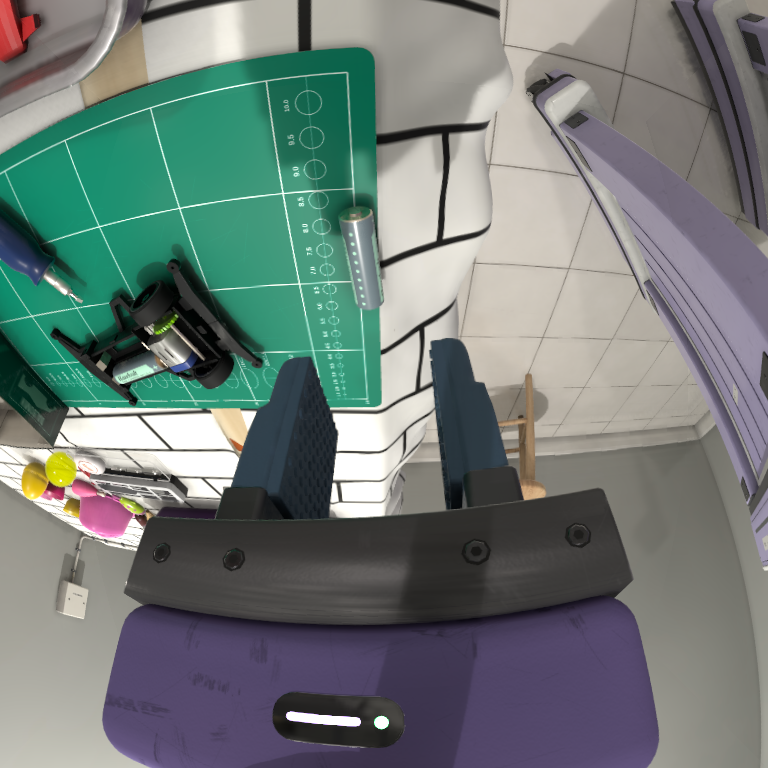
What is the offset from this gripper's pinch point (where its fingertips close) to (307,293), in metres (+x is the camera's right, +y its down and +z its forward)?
(-0.037, -0.049, 0.060)

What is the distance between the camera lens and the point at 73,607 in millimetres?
627

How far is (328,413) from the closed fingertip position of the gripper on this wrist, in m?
0.02

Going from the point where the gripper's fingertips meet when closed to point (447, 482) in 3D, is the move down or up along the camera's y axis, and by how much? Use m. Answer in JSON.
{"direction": "down", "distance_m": 0.019}

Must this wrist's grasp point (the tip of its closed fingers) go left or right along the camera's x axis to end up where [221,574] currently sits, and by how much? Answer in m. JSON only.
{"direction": "left", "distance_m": 0.028}

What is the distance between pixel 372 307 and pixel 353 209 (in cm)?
4.9

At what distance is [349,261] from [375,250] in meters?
0.01

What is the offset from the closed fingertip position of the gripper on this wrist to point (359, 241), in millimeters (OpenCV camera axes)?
(-9, -62, 21)

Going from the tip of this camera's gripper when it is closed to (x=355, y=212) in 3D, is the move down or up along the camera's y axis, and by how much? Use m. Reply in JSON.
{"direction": "up", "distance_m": 0.072}

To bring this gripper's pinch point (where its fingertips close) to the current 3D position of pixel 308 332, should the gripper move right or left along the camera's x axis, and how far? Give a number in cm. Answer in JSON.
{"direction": "left", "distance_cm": 4.1}

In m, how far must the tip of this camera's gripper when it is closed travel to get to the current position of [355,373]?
0.11

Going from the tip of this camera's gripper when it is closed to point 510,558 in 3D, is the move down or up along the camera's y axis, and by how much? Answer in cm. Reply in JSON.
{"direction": "down", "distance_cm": 2.5}

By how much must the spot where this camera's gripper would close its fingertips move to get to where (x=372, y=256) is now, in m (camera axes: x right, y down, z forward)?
(-0.003, -0.058, 0.030)

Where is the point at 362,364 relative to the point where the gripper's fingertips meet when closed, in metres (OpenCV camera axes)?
(-0.012, -0.015, 0.105)

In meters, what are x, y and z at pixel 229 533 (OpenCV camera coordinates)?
(-0.030, 0.029, 0.067)

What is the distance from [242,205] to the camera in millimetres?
149

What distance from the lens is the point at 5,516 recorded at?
0.51m

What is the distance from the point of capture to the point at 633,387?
60.53 inches

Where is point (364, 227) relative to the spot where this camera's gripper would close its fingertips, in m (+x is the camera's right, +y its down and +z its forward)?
(-0.006, -0.066, 0.017)

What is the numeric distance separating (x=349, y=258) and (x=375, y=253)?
0.038 feet
